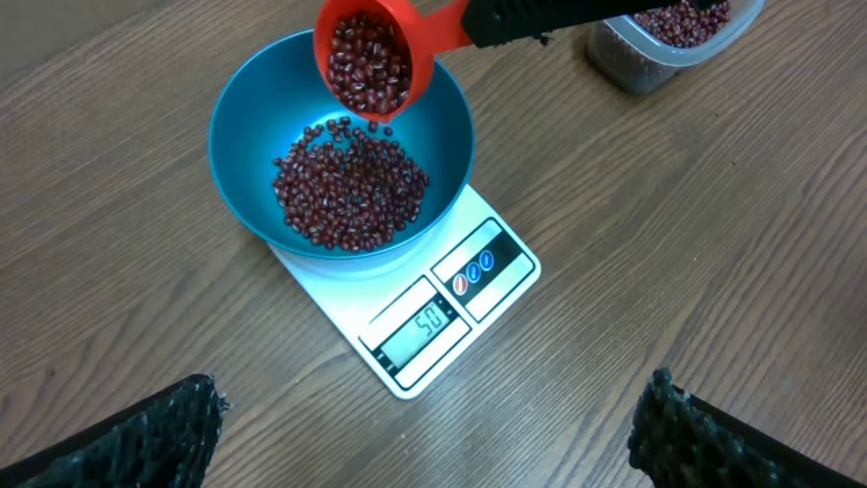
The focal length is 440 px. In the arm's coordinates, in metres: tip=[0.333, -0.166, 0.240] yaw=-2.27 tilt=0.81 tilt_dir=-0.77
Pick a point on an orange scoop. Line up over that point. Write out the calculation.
Orange scoop: at (431, 34)
Going straight down, the gripper lands at: (410, 403)
Error right in the image: about 0.001 m
Error up in the image: about 0.155 m
Image right, in the arm's axes = (cos(yaw), sin(yaw)) = (cos(-2.27), sin(-2.27)) = (-0.644, -0.765)
Image up, in the arm's axes = (-sin(yaw), cos(yaw)) = (0.765, -0.644)
Move = error right * image right + error up * image up = 0.001 * (-0.644, -0.765) + 0.155 * (0.765, -0.644) = (0.118, -0.101) m
New position = tip + move = (0.333, -0.166) + (0.118, -0.101) = (0.451, -0.267) m
Length of the move = sqrt(0.118^2 + (-0.101)^2) = 0.155 m
Already lined up (within 0.02 m)? 0.155 >= 0.02, so no
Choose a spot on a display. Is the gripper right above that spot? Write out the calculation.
Display: at (428, 323)
Going straight down, the gripper lands at: (410, 403)
Error right in the image: about 0.012 m
Error up in the image: about 0.057 m
Image right, in the arm's axes = (cos(yaw), sin(yaw)) = (cos(-2.27), sin(-2.27)) = (-0.644, -0.765)
Image up, in the arm's axes = (-sin(yaw), cos(yaw)) = (0.765, -0.644)
Move = error right * image right + error up * image up = 0.012 * (-0.644, -0.765) + 0.057 * (0.765, -0.644) = (0.036, -0.046) m
New position = tip + move = (0.333, -0.166) + (0.036, -0.046) = (0.369, -0.212) m
Length of the move = sqrt(0.036^2 + (-0.046)^2) = 0.058 m
Lined up (within 0.02 m)? 0.058 >= 0.02, so no
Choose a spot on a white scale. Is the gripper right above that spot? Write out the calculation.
White scale: at (413, 298)
Going straight down, the gripper lands at: (410, 403)
Error right in the image: about 0.000 m
Error up in the image: about 0.075 m
Image right, in the arm's axes = (cos(yaw), sin(yaw)) = (cos(-2.27), sin(-2.27)) = (-0.644, -0.765)
Image up, in the arm's axes = (-sin(yaw), cos(yaw)) = (0.765, -0.644)
Move = error right * image right + error up * image up = 0.000 * (-0.644, -0.765) + 0.075 * (0.765, -0.644) = (0.057, -0.048) m
New position = tip + move = (0.333, -0.166) + (0.057, -0.048) = (0.390, -0.214) m
Length of the move = sqrt(0.057^2 + (-0.048)^2) = 0.075 m
Lined up (within 0.02 m)? 0.075 >= 0.02, so no
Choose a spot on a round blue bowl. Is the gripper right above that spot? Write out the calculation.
Round blue bowl: at (275, 100)
Going straight down, the gripper lands at: (410, 403)
Error right in the image: about -0.105 m
Error up in the image: about 0.206 m
Image right, in the arm's axes = (cos(yaw), sin(yaw)) = (cos(-2.27), sin(-2.27)) = (-0.644, -0.765)
Image up, in the arm's axes = (-sin(yaw), cos(yaw)) = (0.765, -0.644)
Move = error right * image right + error up * image up = -0.105 * (-0.644, -0.765) + 0.206 * (0.765, -0.644) = (0.225, -0.052) m
New position = tip + move = (0.333, -0.166) + (0.225, -0.052) = (0.558, -0.218) m
Length of the move = sqrt(0.225^2 + (-0.052)^2) = 0.231 m
Lined up (within 0.02 m)? 0.231 >= 0.02, so no
